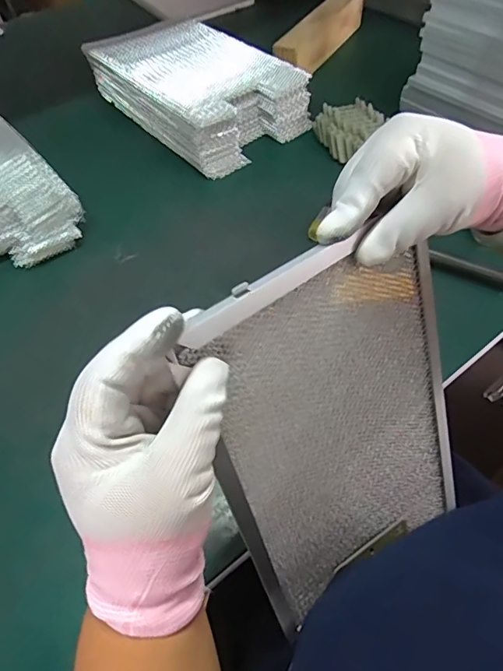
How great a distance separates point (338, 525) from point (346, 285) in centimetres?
21.6

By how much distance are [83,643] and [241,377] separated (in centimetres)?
15.4

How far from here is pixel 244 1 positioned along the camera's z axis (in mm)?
998

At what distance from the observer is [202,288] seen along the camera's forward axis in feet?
1.779

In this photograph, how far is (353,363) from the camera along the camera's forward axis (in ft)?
1.029

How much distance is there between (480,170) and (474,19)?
439 millimetres

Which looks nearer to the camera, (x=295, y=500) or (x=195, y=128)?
(x=295, y=500)

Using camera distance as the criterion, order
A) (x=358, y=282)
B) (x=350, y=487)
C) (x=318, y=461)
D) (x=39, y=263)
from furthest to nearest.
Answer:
(x=39, y=263) → (x=350, y=487) → (x=318, y=461) → (x=358, y=282)

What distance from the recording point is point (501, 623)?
0.628 ft

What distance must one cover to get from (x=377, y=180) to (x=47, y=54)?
110.9 cm

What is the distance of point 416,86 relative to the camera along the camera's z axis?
668 millimetres

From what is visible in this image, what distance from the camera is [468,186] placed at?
26.1 cm

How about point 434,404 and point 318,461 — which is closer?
point 318,461

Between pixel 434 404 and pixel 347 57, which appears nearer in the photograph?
pixel 434 404

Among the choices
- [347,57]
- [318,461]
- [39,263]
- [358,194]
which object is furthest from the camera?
[347,57]

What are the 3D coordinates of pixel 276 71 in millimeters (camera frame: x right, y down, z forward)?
(38, -393, 673)

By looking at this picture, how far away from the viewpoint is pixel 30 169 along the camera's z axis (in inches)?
22.72

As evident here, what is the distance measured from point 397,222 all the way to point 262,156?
0.483 metres

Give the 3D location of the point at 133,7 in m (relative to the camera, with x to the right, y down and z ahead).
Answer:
(-0.276, -0.768, 1.059)

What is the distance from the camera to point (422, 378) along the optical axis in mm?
368

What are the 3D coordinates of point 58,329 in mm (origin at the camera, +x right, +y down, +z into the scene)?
(-231, -7, 541)

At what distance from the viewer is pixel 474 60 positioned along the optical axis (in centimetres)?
58.0

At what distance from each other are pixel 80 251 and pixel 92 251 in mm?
15
